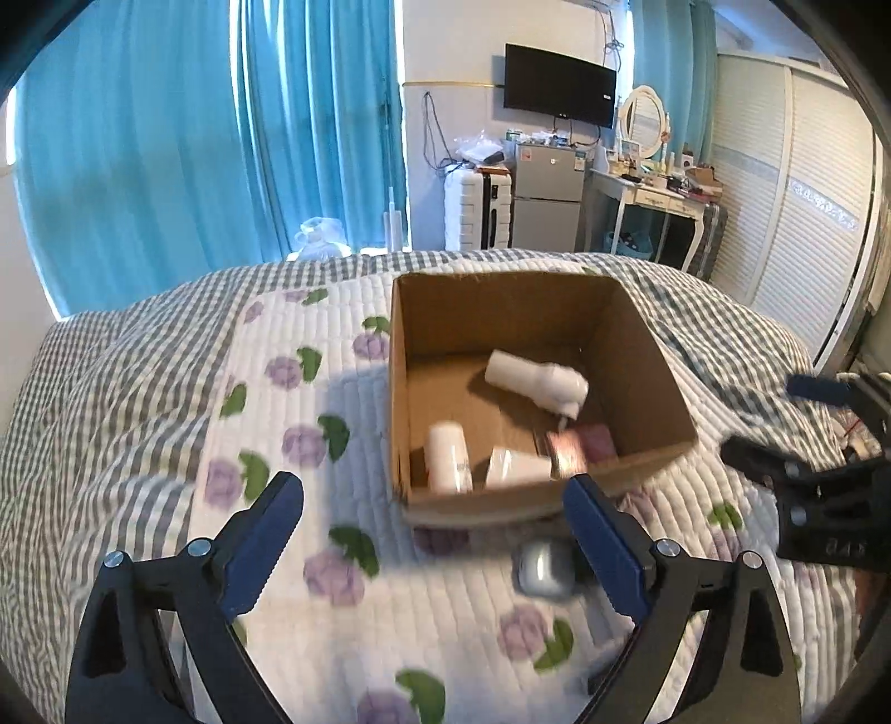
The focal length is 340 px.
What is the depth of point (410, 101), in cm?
144.4
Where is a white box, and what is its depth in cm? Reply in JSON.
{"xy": [515, 468], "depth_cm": 26.6}
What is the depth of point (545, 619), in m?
0.207
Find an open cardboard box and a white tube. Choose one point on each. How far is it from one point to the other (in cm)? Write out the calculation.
Open cardboard box: at (657, 362), depth ~ 24.2 cm
White tube: at (449, 457), depth ~ 26.6 cm
Offset across the image ~ 19.1 cm
Depth offset = 26.6 - 24.2 = 2.4 cm
Straight-line distance = sqrt(offset across the image**2 + depth offset**2) = sqrt(19.1**2 + 2.4**2) = 19.3 cm
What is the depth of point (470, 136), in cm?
160.1
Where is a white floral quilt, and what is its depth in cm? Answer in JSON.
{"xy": [312, 435], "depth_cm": 29.4}
